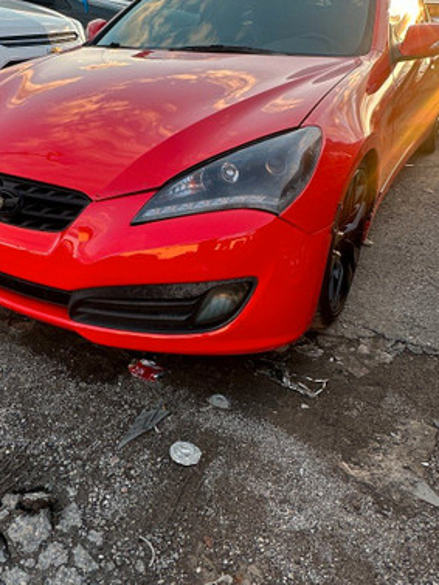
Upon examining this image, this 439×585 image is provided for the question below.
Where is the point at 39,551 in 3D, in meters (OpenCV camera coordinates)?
(-0.49, 0.69, 1.60)

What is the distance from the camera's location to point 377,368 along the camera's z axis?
2450mm

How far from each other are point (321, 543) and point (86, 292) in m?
1.00

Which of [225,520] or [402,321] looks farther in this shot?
[402,321]

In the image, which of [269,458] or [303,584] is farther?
[269,458]

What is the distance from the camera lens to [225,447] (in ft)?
6.51

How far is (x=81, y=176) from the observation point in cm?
186

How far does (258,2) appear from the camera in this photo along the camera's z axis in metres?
3.05

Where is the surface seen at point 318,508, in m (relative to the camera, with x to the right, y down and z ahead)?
(0.28, 0.62, 1.82)

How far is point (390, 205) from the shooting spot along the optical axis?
4.21 meters

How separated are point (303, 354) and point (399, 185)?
2645mm

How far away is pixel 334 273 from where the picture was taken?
2.47m

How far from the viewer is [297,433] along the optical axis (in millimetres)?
2071

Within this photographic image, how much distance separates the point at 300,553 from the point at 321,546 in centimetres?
7

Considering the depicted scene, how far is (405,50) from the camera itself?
2886 millimetres

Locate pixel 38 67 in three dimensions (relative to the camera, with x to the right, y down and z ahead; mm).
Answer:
(-897, -1114, 2676)

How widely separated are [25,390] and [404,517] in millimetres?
1313

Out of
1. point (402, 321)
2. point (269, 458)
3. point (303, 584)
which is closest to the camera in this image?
point (303, 584)

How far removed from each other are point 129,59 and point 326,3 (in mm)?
1118

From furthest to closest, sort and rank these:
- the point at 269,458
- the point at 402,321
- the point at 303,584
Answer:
1. the point at 402,321
2. the point at 269,458
3. the point at 303,584

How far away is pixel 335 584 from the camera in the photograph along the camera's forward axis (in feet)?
5.33

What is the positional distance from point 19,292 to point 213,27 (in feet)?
5.93

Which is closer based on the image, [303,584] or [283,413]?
[303,584]
